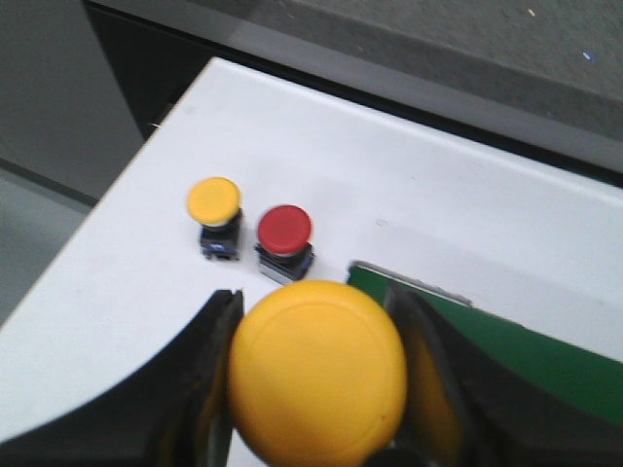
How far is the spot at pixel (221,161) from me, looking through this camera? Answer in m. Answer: 0.438 metres.
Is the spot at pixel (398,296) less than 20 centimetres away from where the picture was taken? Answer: Yes.
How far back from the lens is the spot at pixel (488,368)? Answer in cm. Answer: 8.4 centimetres.
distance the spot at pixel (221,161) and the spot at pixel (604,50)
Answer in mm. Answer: 329 millimetres.
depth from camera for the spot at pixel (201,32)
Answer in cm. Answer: 49.9 centimetres.
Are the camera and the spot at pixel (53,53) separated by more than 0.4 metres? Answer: Yes.
